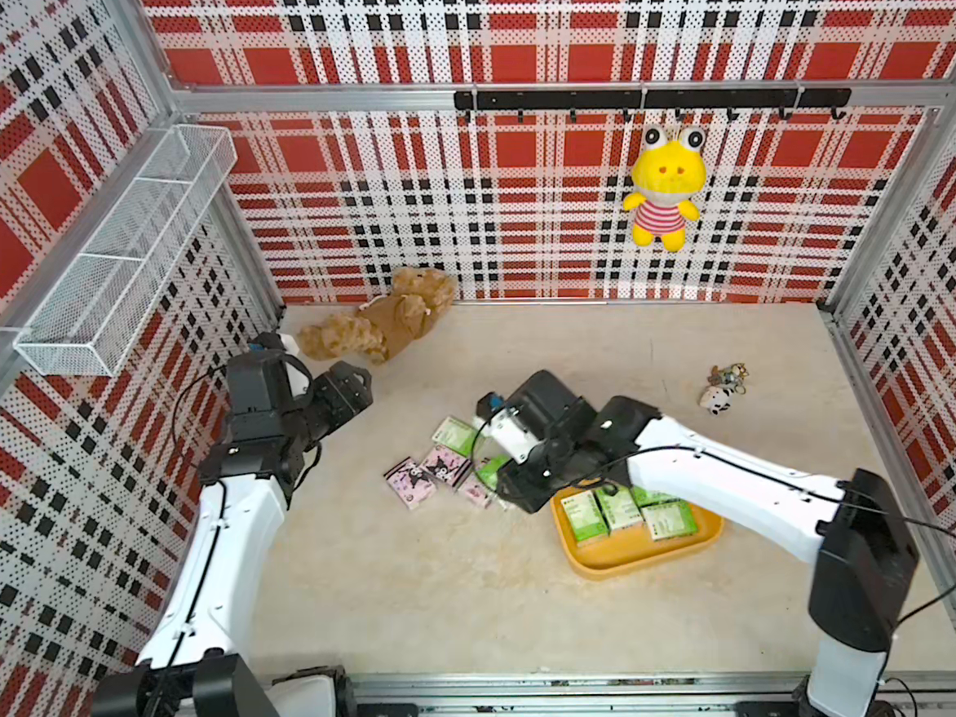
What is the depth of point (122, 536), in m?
0.825
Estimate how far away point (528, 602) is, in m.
0.861
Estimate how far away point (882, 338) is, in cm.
114.0
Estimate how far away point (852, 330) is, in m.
1.246
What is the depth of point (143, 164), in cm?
82.4
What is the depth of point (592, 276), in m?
1.262
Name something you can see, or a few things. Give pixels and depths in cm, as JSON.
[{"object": "fox figure keychain", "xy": [735, 375], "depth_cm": 110.3}, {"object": "white black cow plush", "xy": [715, 400], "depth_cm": 106.1}, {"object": "yellow frog plush striped shirt", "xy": [670, 170], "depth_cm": 92.5}, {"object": "black hook rail", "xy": [732, 99], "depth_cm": 90.5}, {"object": "brown teddy bear plush", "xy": [378, 328], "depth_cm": 107.4}, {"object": "white wire mesh basket", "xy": [83, 326], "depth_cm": 69.4}]
